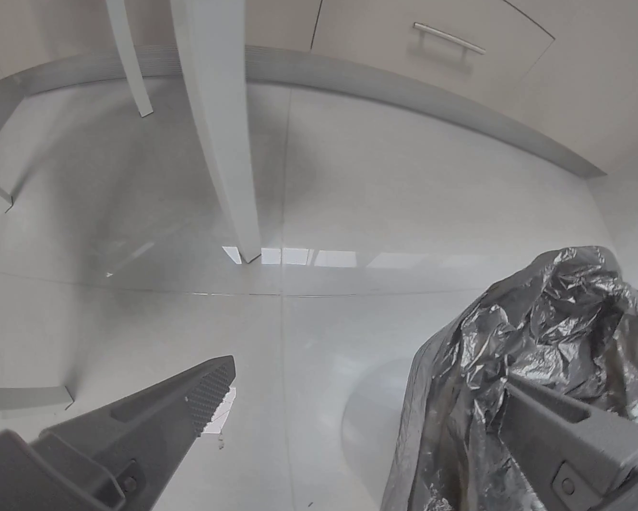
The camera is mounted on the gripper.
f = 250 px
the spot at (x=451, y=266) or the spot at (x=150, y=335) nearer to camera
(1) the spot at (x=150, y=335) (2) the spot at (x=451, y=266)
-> 1
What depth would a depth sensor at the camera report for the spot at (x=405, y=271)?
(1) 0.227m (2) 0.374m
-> 2
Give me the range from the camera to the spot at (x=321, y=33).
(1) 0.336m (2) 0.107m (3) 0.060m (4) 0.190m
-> 1
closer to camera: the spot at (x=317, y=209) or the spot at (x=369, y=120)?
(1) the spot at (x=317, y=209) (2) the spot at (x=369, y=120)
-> 1
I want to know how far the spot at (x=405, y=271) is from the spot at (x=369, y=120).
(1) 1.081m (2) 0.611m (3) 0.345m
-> 3
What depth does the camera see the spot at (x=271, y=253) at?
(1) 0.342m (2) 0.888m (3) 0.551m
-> 1
